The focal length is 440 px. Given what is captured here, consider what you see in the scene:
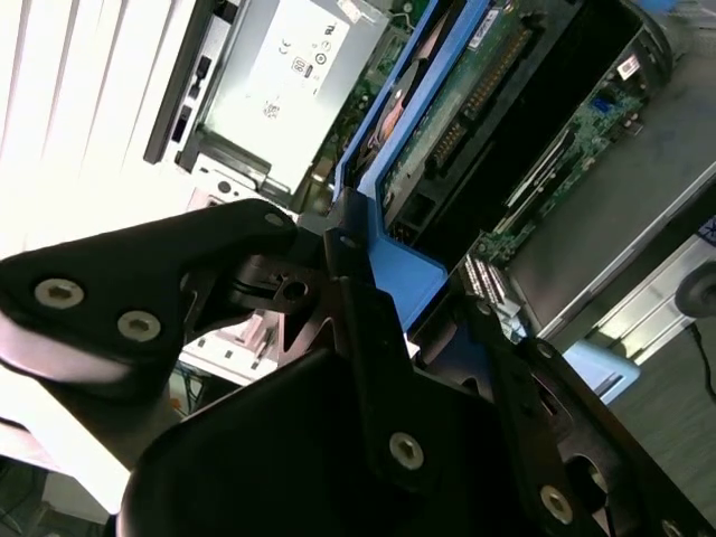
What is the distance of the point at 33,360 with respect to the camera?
0.208 feet

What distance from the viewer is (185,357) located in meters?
0.622

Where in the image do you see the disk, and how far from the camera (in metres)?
[469, 100], 0.122 metres

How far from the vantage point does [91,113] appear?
17.71 inches

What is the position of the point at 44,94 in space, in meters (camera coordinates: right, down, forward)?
(-0.315, -0.172, 0.441)

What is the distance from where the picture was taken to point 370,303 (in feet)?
0.300

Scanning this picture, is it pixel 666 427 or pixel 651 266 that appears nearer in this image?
pixel 651 266

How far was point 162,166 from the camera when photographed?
30.3cm

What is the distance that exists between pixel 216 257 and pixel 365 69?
0.236 metres

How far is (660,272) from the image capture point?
52.8 centimetres

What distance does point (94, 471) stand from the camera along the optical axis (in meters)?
0.065

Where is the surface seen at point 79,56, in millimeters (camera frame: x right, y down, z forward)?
(-267, -202, 422)

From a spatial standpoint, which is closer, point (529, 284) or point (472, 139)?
point (472, 139)

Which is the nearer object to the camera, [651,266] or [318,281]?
[318,281]

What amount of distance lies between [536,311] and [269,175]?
25.9 centimetres

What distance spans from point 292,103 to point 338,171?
0.285 ft

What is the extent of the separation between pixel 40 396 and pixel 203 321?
3.6 cm

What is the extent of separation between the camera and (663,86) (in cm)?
40.4
